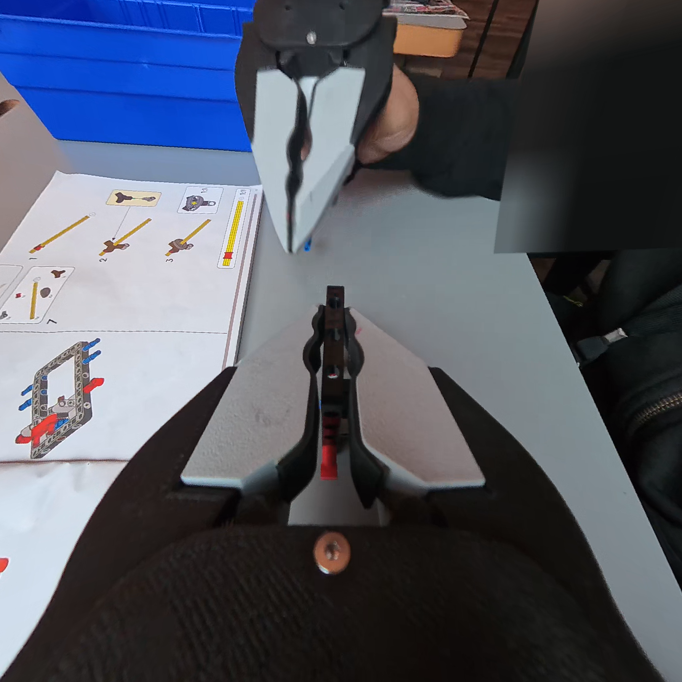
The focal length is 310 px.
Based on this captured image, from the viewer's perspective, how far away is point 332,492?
6.71 inches

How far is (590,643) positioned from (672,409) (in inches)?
9.43

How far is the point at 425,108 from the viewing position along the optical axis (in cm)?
27.1

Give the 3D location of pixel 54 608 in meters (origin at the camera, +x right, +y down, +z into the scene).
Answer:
(-0.044, 0.041, 0.046)

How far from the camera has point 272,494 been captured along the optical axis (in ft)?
0.227

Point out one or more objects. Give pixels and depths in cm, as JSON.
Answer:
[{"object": "black lego frame assembly", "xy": [335, 295], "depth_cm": 13.6}, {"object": "blue bin", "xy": [128, 71], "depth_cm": 27.8}, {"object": "red pin", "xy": [328, 463], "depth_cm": 14.1}, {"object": "open instruction booklet", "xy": [108, 289], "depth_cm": 22.5}]

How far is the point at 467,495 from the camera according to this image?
6.3 cm

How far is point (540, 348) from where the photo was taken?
0.767ft

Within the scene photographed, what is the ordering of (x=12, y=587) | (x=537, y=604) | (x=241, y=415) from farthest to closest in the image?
(x=12, y=587)
(x=241, y=415)
(x=537, y=604)

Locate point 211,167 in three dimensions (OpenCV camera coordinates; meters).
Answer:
(-0.141, -0.187, 0.327)

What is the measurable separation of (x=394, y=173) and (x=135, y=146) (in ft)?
0.960

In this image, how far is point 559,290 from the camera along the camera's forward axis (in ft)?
1.560

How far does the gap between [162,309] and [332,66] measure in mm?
189

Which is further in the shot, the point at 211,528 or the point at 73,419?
the point at 73,419

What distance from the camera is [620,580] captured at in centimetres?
16.0

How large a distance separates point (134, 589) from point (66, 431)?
0.177m

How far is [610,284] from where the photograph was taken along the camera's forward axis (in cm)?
27.5

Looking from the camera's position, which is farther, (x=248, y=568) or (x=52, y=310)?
(x=52, y=310)
